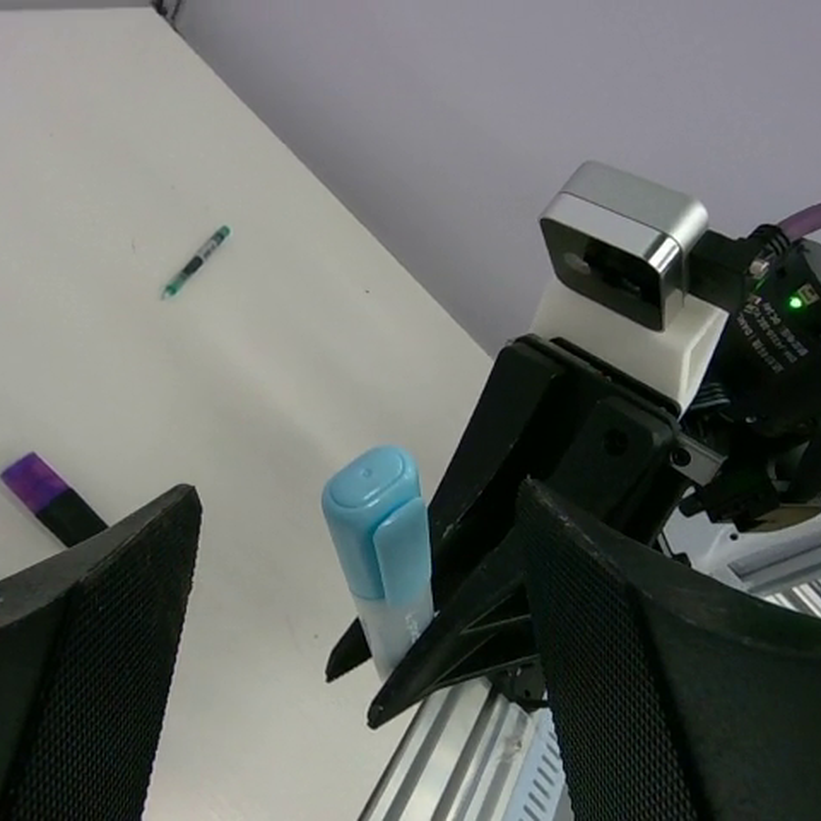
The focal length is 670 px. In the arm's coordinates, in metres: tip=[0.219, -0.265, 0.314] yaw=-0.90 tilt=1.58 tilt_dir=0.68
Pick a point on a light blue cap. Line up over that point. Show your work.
Light blue cap: pixel (375, 512)
Going straight down, the gripper lands at: (352, 496)
Offset right in the picture ≈ 0.006 m
Offset up in the picture ≈ -0.004 m
Picture right, in the arm's axes = (cos(yaw), sin(yaw)) = (cos(-0.90), sin(-0.90)) = (0.622, -0.783)
Picture up, in the arm's axes = (-sin(yaw), cos(yaw)) = (0.783, 0.622)
Move = offset right × picture right + offset up × picture up = 0.006 × (0.622, -0.783) + (-0.004) × (0.783, 0.622) = (0.001, -0.007) m
Target = tip + move = (0.219, -0.265) + (0.001, -0.007) = (0.220, -0.272) m
Length of the move = √(0.001² + (-0.007)²) = 0.007 m
Lined up before moving (within 0.02 m)? 0.007 < 0.02, so yes
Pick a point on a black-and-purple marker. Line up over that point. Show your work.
Black-and-purple marker: pixel (29, 478)
Going straight down, the gripper lands at: (352, 496)
Offset right in the picture ≈ -0.066 m
Offset up in the picture ≈ 0.148 m
Picture right, in the arm's axes = (cos(yaw), sin(yaw)) = (cos(-0.90), sin(-0.90)) = (0.622, -0.783)
Picture up, in the arm's axes = (-sin(yaw), cos(yaw)) = (0.783, 0.622)
Move = offset right × picture right + offset up × picture up = -0.066 × (0.622, -0.783) + 0.148 × (0.783, 0.622) = (0.075, 0.144) m
Target = tip + move = (0.219, -0.265) + (0.075, 0.144) = (0.294, -0.121) m
Length of the move = √(0.075² + 0.144²) = 0.162 m
Lined up before moving (within 0.02 m)? 0.162 ≥ 0.02, so no
